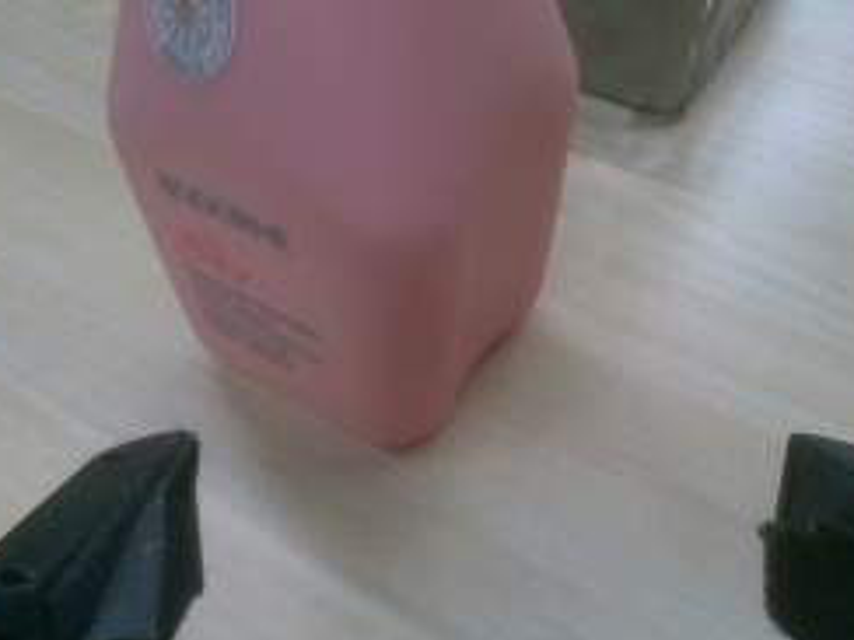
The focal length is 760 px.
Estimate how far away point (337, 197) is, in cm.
11.4
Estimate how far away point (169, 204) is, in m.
0.137
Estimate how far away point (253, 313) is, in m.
0.152
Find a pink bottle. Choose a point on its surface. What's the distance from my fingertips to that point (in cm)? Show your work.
Where the fingertips would meet: at (472, 463), depth ≈ 11.2 cm
Pink bottle: at (337, 131), depth ≈ 10.8 cm
Ahead = object depth - fingertip depth = 10.8 - 11.2 = -0.4 cm
Right of the fingertips ≈ -1.9 cm
Down from the fingertips ≈ -4.7 cm
Straight-line distance = sqrt(ahead^2 + right^2 + down^2) = sqrt((-0.4)^2 + (-1.9)^2 + (-4.7)^2) = 5.1 cm
